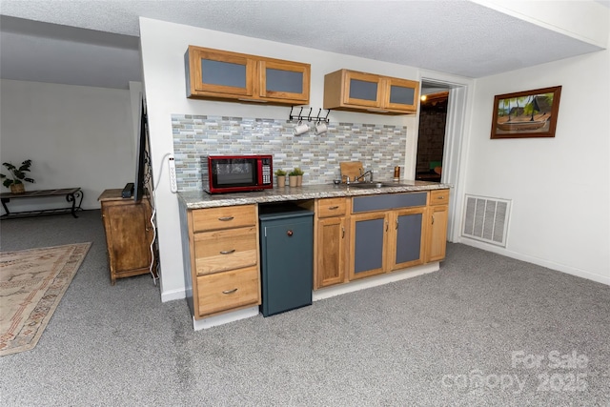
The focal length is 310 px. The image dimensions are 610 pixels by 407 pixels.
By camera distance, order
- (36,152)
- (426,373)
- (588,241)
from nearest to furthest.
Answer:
(426,373) < (588,241) < (36,152)

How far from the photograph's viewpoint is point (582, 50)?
2.88m

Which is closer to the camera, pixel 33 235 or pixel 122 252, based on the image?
pixel 122 252

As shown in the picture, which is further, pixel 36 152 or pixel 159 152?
pixel 36 152

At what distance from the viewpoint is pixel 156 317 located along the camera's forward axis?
92.7 inches

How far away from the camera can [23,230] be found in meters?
4.70

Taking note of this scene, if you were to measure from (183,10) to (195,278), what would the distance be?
6.08 feet

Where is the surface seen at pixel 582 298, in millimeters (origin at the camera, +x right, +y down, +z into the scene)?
(2408, 826, 2668)

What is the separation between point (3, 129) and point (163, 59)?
523 cm

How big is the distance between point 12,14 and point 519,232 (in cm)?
504

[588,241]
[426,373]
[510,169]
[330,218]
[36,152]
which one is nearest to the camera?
[426,373]

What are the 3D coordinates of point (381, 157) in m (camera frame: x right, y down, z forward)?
(0.88, -0.53, 3.54)

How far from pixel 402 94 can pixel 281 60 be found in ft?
4.38

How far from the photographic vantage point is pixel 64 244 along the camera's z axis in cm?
402

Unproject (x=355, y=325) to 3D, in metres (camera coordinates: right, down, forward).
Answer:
(0.37, 0.90, 2.26)

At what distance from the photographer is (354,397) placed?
5.29 feet

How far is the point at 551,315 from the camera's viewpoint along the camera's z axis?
7.88 ft

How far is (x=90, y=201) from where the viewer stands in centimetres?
622

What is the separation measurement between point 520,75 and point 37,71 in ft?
22.0

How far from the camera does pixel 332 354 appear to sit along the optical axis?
6.40 ft

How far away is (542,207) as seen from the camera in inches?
133

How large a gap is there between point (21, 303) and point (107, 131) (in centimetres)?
457
